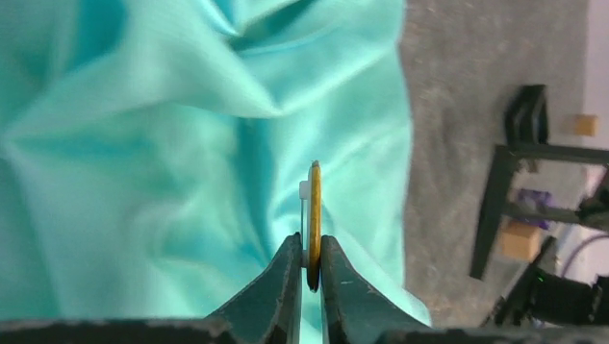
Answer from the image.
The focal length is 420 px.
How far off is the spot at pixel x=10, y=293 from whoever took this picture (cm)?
12.8
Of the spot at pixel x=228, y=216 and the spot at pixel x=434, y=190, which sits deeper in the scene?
spot at pixel x=434, y=190
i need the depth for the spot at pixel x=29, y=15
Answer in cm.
12.1
